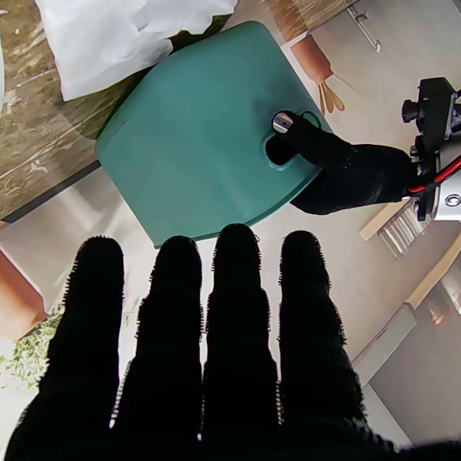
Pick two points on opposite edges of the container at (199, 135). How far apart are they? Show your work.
Physical size: about 21.4 cm
Opposite edges: (123, 197), (301, 82)
Size in pixels = sqrt((301 - 123)^2 + (197 - 82)^2) = 212 px
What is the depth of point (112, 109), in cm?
34.1
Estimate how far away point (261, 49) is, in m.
0.308
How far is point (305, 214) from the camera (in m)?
0.741
